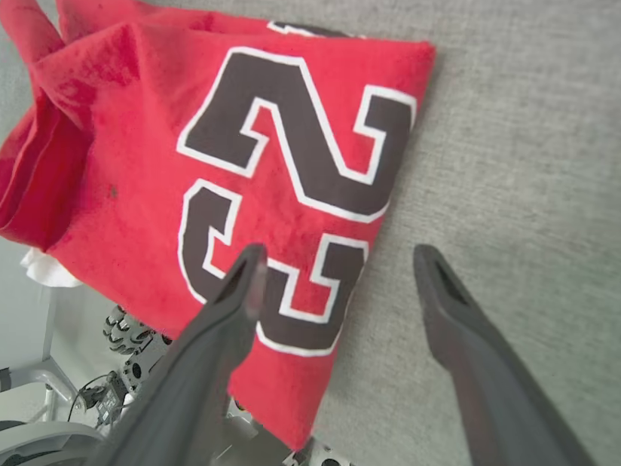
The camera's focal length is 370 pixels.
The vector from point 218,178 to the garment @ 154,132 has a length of 1.7in.
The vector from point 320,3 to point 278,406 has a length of 6.1in.
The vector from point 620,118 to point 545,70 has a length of 0.9in.
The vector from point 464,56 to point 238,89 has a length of 3.0in.
